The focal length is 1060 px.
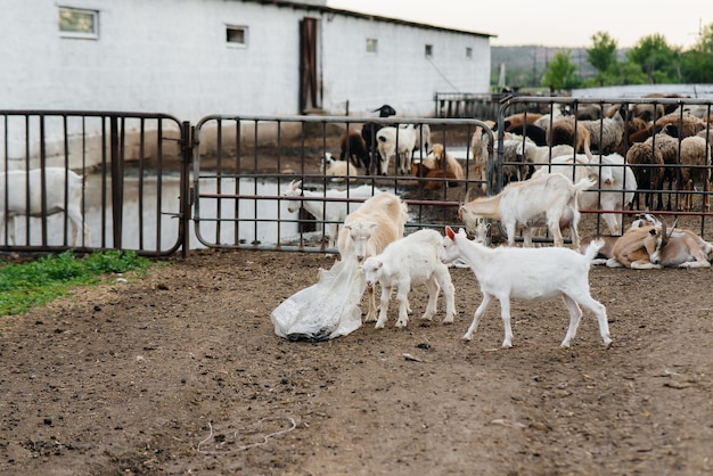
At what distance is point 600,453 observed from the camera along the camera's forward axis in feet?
17.1

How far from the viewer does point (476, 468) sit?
5.04 m

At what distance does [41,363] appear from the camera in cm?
741

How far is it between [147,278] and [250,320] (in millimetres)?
2251

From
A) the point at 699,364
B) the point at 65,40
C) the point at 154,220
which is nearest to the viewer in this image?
the point at 699,364

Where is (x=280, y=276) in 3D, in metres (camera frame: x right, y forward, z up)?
(-0.74, 10.45, -0.37)

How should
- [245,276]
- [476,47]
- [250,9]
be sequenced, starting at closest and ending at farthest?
[245,276] → [250,9] → [476,47]

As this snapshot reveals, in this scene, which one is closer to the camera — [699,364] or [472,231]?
[699,364]

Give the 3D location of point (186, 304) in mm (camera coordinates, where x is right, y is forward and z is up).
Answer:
(-1474, 9211, -577)

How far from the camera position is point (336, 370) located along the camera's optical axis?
697 centimetres

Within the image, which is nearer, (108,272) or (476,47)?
(108,272)

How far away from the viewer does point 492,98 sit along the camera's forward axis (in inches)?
1419

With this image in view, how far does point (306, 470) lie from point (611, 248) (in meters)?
6.52

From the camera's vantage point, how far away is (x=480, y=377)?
6465mm

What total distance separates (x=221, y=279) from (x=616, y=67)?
51.7 m

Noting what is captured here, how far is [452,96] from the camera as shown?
131ft

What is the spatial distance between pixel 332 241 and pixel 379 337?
4.15 meters

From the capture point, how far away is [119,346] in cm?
780

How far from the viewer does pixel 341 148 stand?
2462cm

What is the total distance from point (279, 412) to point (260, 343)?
1.67 metres

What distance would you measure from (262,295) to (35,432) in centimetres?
364

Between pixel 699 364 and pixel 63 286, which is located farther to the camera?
pixel 63 286

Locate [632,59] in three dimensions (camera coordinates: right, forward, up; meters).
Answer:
(15.70, 60.50, 10.13)
